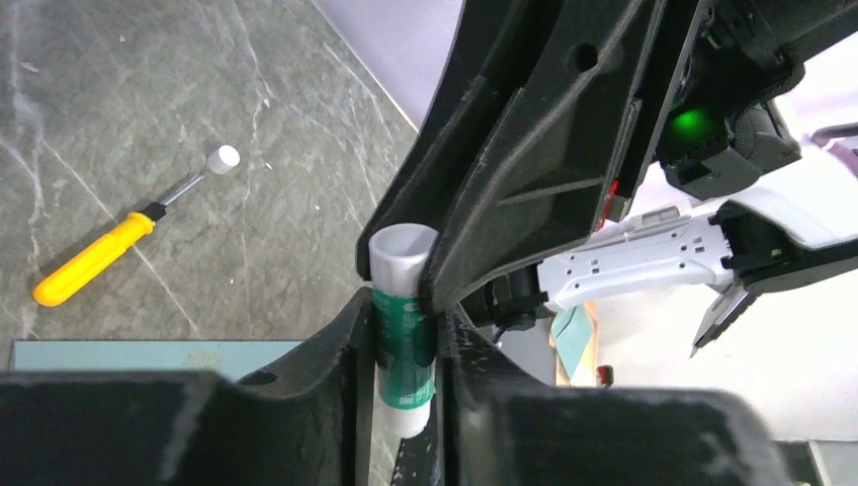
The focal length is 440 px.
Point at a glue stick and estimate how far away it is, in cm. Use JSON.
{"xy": [401, 243], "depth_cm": 11.6}
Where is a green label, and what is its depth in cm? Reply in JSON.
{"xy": [406, 333], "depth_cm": 10.1}
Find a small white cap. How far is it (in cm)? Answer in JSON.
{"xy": [225, 157], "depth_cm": 38.3}
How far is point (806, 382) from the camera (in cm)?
157.6
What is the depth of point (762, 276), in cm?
41.2
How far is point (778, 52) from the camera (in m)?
0.190
